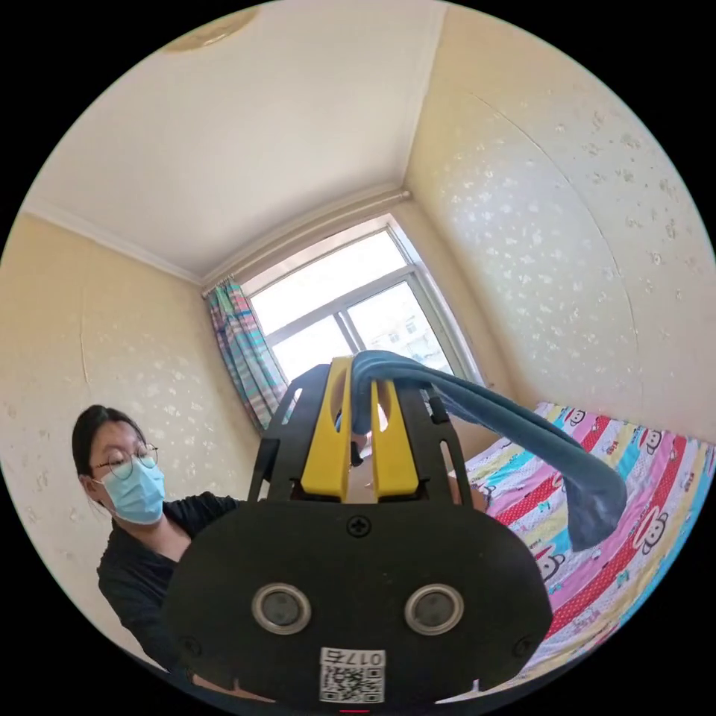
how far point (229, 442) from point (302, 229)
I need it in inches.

It's about 68.8in.

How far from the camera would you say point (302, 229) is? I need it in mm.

About 1521mm from the camera.

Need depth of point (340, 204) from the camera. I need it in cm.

Its depth is about 148.8cm.

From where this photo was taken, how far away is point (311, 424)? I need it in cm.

About 7.8cm.

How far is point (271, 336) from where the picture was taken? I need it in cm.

180.9cm.

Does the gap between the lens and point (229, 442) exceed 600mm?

yes

